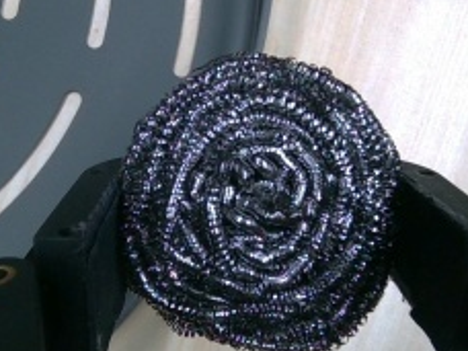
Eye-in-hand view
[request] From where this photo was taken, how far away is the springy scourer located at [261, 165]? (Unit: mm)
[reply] 84 mm
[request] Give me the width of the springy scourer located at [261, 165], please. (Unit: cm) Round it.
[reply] 5 cm
